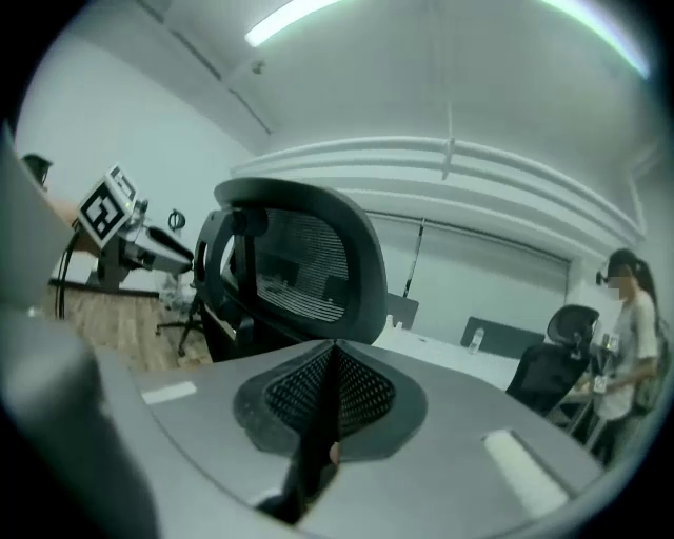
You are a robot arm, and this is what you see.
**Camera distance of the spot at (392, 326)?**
About 44.7 inches

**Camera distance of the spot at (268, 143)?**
About 88.2 inches

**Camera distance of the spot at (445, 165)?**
About 34.7 inches

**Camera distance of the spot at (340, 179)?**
About 60.7 inches

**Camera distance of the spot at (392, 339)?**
About 35.0 inches

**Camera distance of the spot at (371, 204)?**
About 61.6 inches

